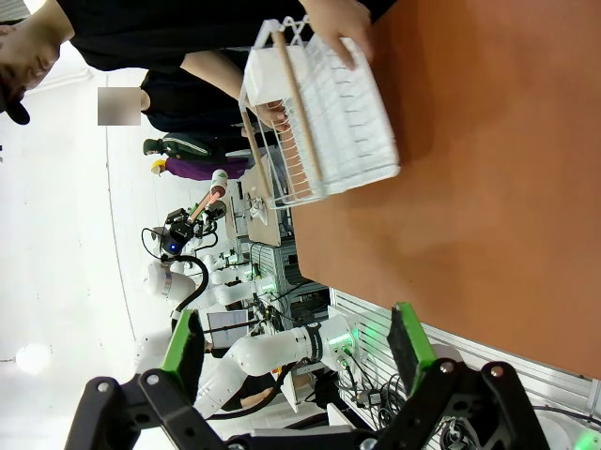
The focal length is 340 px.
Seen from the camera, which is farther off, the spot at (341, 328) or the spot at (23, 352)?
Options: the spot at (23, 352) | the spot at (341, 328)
the spot at (23, 352)
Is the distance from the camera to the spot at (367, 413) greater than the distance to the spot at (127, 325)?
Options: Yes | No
No
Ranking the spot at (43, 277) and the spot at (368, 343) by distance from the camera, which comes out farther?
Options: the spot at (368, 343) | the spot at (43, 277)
the spot at (43, 277)
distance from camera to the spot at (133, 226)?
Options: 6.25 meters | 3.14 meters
3.14 meters
